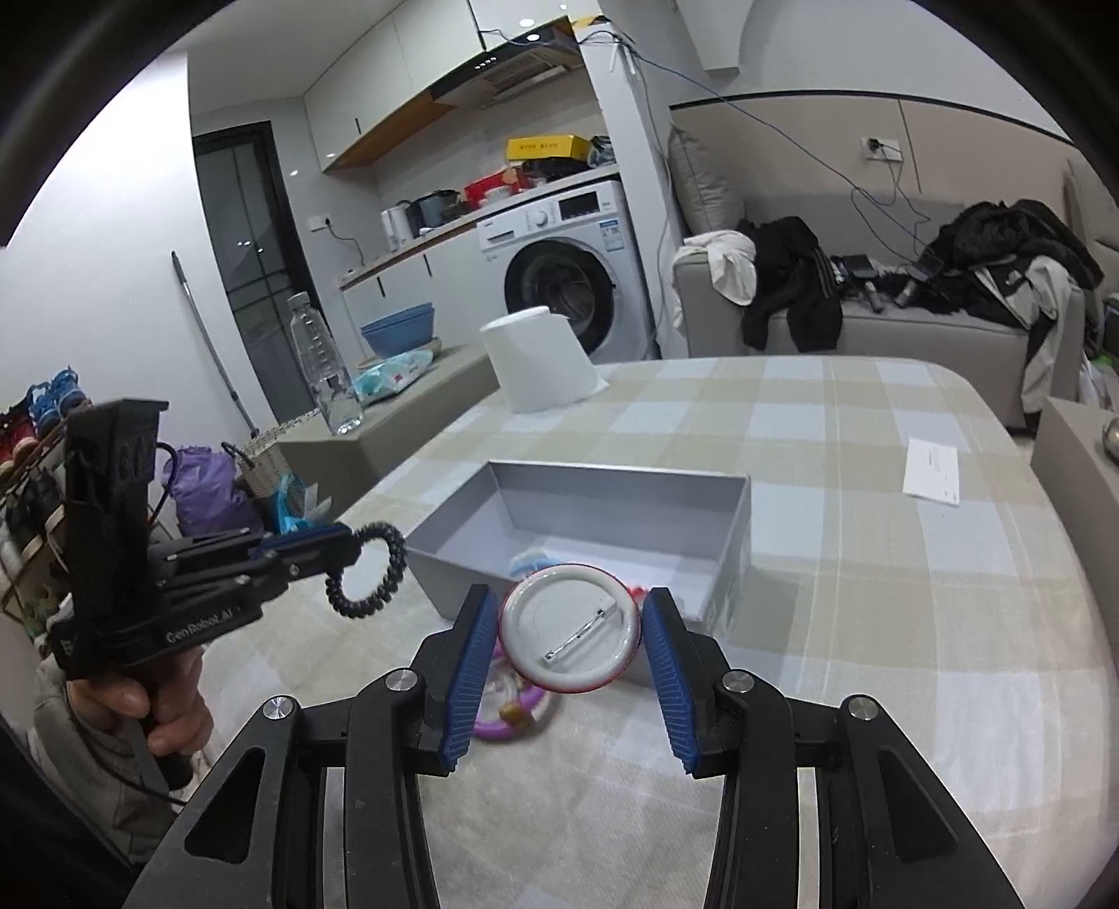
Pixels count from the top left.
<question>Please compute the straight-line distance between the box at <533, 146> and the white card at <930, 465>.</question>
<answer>about 168.3 centimeters</answer>
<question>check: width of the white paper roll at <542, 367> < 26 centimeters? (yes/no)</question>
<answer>yes</answer>
